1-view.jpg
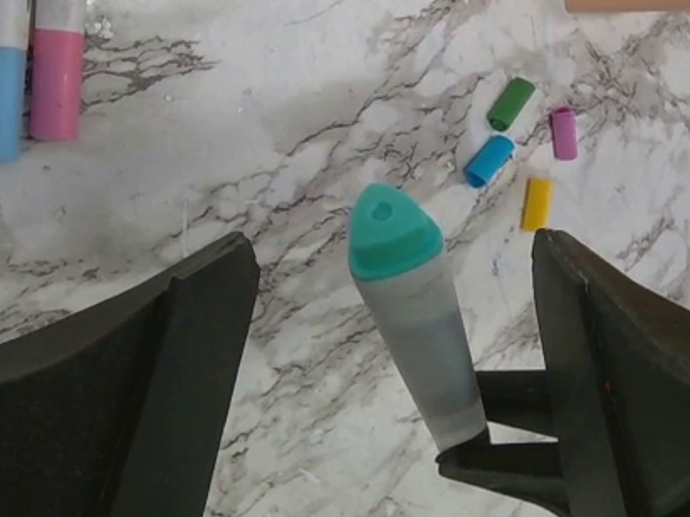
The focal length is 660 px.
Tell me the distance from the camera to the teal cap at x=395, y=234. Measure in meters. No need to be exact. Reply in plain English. The depth at the teal cap at x=395, y=234 is 0.08 m.
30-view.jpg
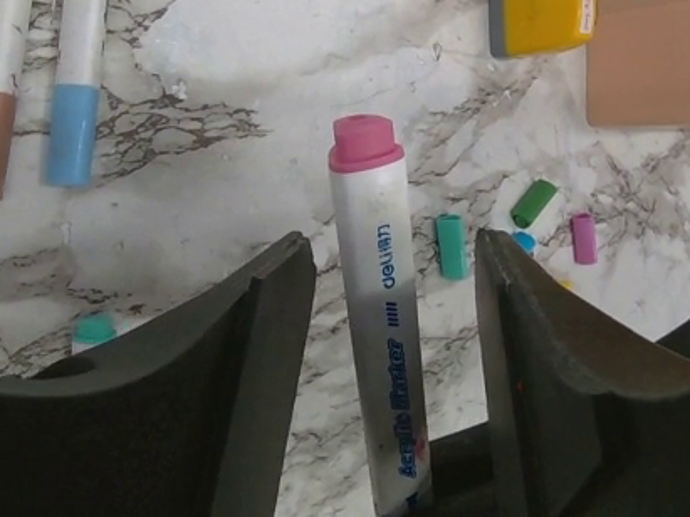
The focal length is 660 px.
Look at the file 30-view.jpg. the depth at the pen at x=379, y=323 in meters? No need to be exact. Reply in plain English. Looking through the camera, the pen at x=379, y=323 is about 0.12 m away.
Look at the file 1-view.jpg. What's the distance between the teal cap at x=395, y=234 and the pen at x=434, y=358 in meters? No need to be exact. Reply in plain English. The vector from the teal cap at x=395, y=234 to the pen at x=434, y=358 has a length of 0.03 m.
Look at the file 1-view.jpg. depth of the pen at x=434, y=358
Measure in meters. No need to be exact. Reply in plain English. The distance between the lens and the pen at x=434, y=358 is 0.11 m.
